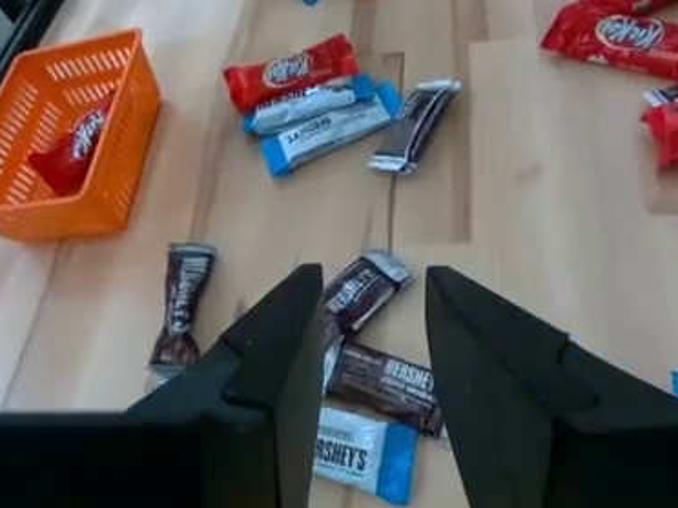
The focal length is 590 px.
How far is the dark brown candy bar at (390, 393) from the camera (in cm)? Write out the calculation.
Real span: about 2.6 cm
Edge pixels: (383, 413), (404, 360)
Apparent span = sqrt((404 - 383)^2 + (413 - 360)^2) = 57 px
Distance = focal length * real span / apparent span = 590 * 2.6 / 57 = 26.9 cm
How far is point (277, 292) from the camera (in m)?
0.092
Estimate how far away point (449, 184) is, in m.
0.344
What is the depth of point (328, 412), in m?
0.273
